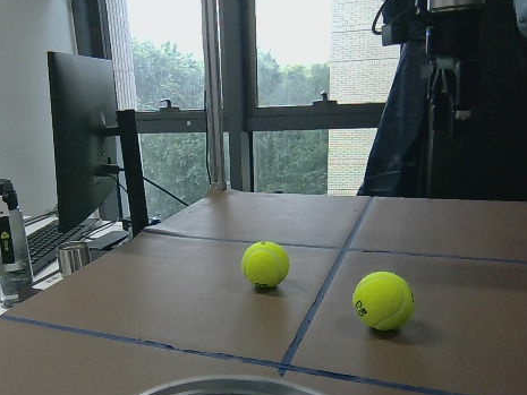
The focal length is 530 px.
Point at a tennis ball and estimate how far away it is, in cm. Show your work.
Pixel: (382, 295)
Edge pixels: (353, 301), (413, 301)
Span in pixels = 413 - 353 = 60 px
Actual span: about 6.5 cm
Depth = focal length * actual span / span in pixels = 530 * 6.5 / 60 = 57.4 cm
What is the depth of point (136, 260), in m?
0.92
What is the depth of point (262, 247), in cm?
74.5
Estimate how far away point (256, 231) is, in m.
1.05
